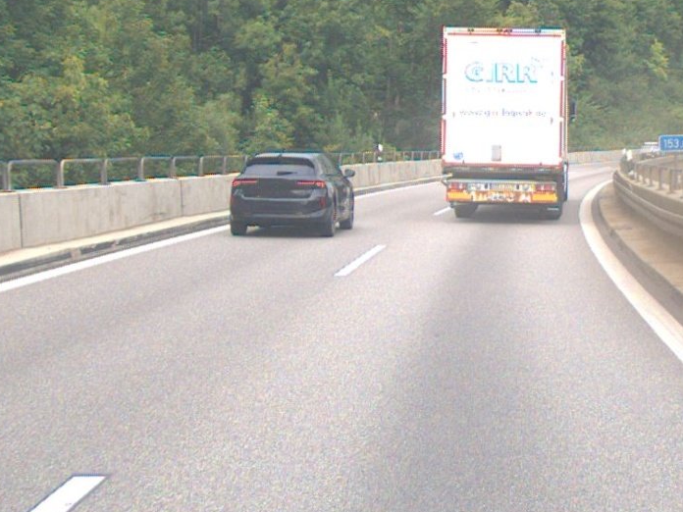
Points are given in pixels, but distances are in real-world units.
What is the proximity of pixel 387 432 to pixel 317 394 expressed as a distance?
142 centimetres

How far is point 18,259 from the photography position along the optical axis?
19.2m

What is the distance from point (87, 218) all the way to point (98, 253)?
2164mm

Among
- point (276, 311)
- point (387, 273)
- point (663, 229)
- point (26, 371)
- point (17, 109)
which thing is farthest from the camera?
point (17, 109)

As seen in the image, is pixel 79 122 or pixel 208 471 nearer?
pixel 208 471

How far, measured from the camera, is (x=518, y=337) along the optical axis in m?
13.1

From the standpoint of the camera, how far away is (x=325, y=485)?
7.44m

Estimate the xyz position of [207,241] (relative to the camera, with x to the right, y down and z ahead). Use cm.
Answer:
(-207, -22, 2509)

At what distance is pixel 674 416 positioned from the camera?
9.27 metres

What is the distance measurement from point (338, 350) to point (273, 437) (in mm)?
3647

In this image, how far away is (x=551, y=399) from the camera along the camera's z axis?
9.81m

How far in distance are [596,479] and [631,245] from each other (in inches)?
677

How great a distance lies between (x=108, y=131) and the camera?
101ft

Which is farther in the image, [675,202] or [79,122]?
[79,122]

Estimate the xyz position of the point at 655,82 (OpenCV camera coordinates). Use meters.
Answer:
(5.28, -2.78, 26.32)

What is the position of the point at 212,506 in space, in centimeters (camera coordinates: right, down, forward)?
(-55, 104, 706)

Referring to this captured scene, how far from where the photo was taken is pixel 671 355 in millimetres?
11935

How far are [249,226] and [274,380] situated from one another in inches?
629

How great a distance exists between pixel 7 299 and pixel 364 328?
4.09 meters

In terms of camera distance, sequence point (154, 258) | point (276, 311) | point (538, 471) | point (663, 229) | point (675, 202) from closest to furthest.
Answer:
point (538, 471), point (276, 311), point (154, 258), point (675, 202), point (663, 229)

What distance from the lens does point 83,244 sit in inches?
858

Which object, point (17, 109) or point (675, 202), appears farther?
point (17, 109)

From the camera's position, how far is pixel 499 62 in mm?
31924
